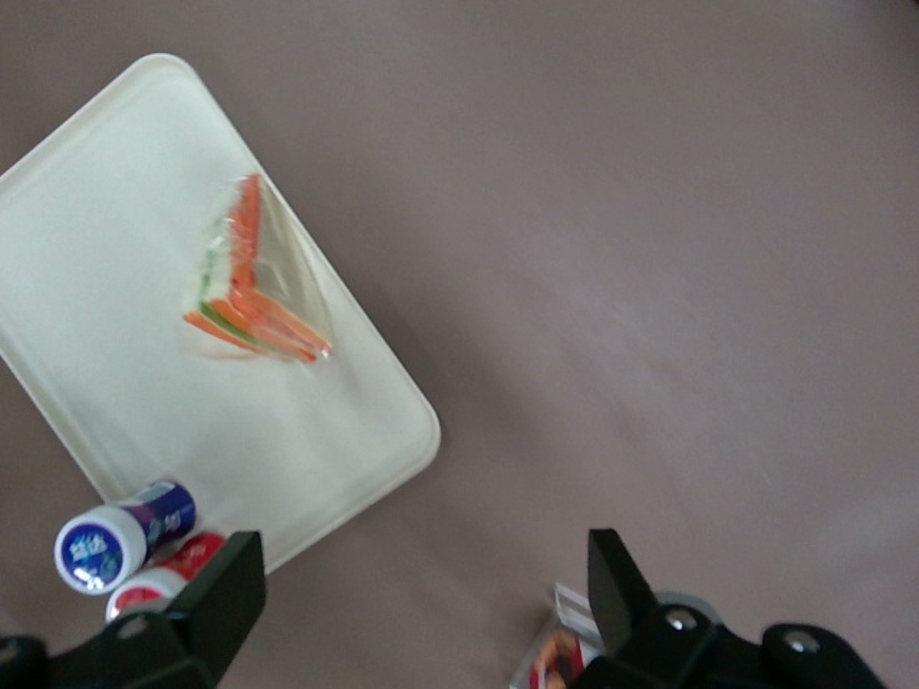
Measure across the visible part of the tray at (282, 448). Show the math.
Physical size: about 38.9 cm
Opposite edges: (46, 139), (323, 534)
Size in the image = sqrt((323 - 46)^2 + (534 - 139)^2) = 482 px
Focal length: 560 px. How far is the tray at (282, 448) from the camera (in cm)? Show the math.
Distance from the camera = focal length * physical size / size in the image = 560 * 38.9 / 482 = 45.2 cm
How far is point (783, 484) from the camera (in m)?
0.408
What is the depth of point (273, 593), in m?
0.451
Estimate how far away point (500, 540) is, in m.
0.431
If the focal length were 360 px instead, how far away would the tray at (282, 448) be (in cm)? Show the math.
Distance from the camera = focal length * physical size / size in the image = 360 * 38.9 / 482 = 29.1 cm
